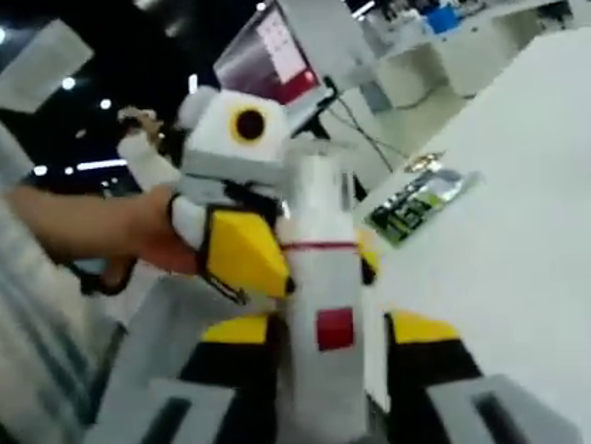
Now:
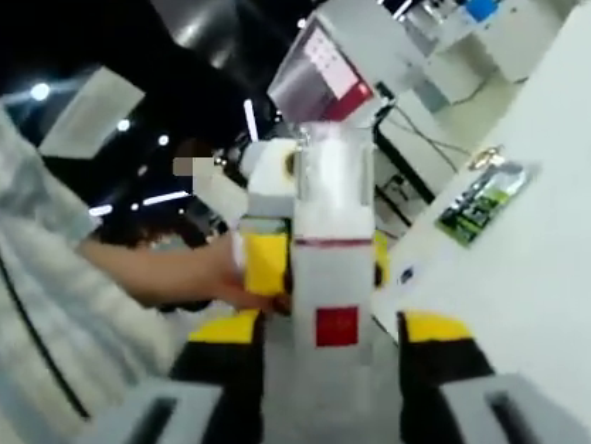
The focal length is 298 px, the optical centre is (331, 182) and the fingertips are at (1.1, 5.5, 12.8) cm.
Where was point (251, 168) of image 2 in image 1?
[193, 122]
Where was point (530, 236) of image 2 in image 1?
[464, 243]
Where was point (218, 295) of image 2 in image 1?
[140, 254]
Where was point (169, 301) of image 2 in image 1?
[80, 254]
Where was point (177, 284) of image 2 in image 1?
[90, 236]
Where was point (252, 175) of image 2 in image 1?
[194, 130]
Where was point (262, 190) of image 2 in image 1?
[204, 147]
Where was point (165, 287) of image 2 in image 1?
[77, 238]
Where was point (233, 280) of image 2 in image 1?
[158, 241]
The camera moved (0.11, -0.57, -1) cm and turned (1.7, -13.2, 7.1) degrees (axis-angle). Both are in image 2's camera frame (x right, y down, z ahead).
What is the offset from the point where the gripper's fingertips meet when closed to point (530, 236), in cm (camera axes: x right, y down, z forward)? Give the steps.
In image 1: (464, 243)
Lens distortion: too large to triangulate
Depth ≈ 26.7 cm
Right of the camera ≈ 21.7 cm
Down from the camera ≈ 5.9 cm
From the fingertips = (right, down, depth) − fingertips = (21.7, 5.9, 26.7) − (1.1, 5.5, 12.8) = (20.6, 0.4, 13.9) cm
Would the fingertips close on that exact spot? no
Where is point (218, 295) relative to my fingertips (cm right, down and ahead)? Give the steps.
In image 1: (140, 254)
Lens distortion: too large to triangulate
Depth ≈ 25.7 cm
Right of the camera ≈ -10.8 cm
Down from the camera ≈ 10.9 cm
From the fingertips = (right, down, depth) − fingertips = (-10.8, 10.9, 25.7) − (1.1, 5.5, 12.8) = (-11.9, 5.4, 12.9) cm
Would the fingertips close on that exact spot? no
